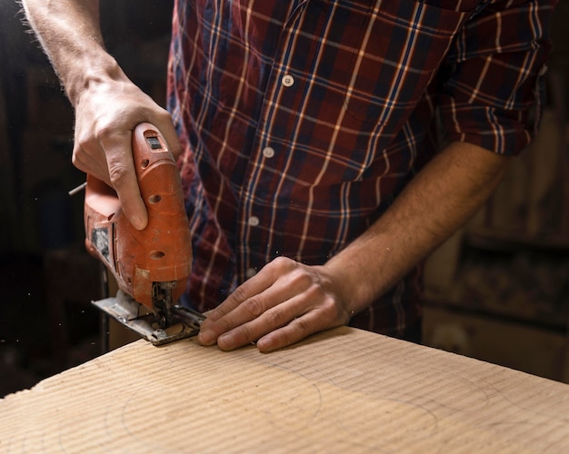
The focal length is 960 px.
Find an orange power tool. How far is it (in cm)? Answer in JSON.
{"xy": [146, 248], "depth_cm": 86.3}
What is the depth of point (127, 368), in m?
0.813
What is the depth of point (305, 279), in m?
0.929
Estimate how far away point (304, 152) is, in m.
1.022
